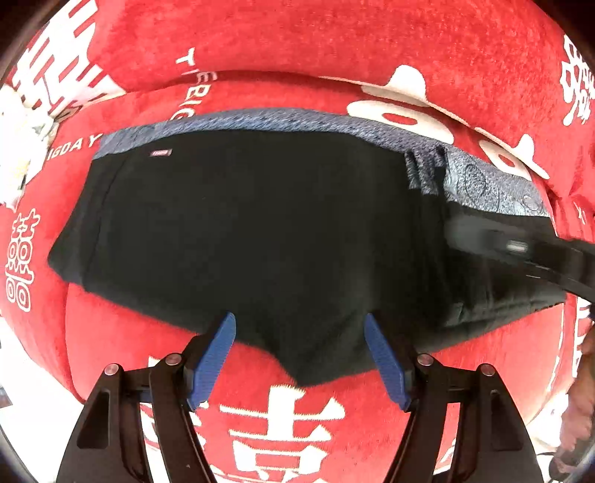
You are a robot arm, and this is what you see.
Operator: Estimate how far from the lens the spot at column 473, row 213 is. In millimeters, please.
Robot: 147 mm.
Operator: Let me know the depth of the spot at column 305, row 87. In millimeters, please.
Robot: 229 mm.
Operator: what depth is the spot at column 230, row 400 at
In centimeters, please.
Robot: 15.3 cm.
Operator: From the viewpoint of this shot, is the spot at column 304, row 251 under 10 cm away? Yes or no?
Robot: No.
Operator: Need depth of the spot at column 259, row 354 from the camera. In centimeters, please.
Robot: 16.1 cm.
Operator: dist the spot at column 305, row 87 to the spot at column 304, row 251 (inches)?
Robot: 8.4 in.
